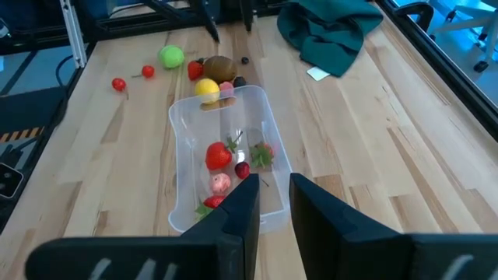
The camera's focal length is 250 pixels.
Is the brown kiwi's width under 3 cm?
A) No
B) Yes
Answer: A
